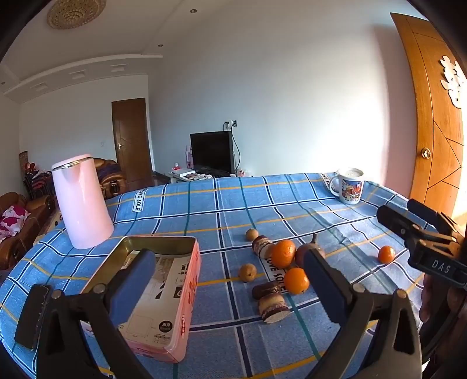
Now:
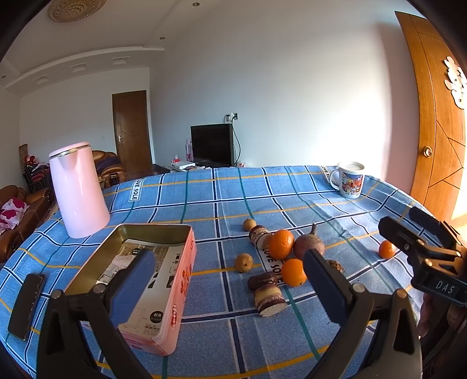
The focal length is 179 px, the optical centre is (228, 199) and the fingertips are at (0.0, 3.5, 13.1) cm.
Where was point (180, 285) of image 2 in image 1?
[188, 296]
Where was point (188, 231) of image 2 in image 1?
[193, 242]
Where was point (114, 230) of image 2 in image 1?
[120, 242]
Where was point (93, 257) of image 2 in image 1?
[100, 269]
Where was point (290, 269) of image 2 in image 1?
[293, 278]
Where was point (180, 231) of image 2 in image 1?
[185, 242]
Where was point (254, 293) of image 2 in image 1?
[258, 302]
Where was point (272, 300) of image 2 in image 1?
[276, 308]
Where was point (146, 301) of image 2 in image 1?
[155, 311]
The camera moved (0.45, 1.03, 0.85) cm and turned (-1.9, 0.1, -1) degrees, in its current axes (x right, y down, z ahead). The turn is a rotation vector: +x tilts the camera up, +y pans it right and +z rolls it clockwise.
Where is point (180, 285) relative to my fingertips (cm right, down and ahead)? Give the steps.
Same point in image 1: (188, 296)
Lens distortion: too large to triangulate
Depth by eye ≈ 18.8 cm
Right of the camera ≈ -5.6 cm
Down from the camera ≈ 10.2 cm
Offset = (right, down, depth) - fingertips = (-5.6, 10.2, 18.8) - (0.0, 3.5, 13.1) = (-5.6, 6.7, 5.7) cm
Would the fingertips close on that exact spot? no
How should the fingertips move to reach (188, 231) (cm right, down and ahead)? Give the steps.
Same point in image 1: (193, 242)
Lens distortion: small
With the camera's turn undone = (193, 242) rotated by (1.9, -0.1, 1) degrees = (192, 235)
Parallax in x = 192 - 188 = 4 px, too small to triangulate
Depth by eye ≈ 28.3 cm
Right of the camera = (x - centre x) * depth / focal length = (188 - 228) * 28.3 / 179 = -6.3 cm
Down from the camera = (y - centre y) * depth / focal length = (231 - 199) * 28.3 / 179 = 5.1 cm
Offset = (right, down, depth) - fingertips = (-6.3, 5.1, 28.3) - (0.0, 3.5, 13.1) = (-6.3, 1.6, 15.2) cm
Would the fingertips close on that exact spot? no
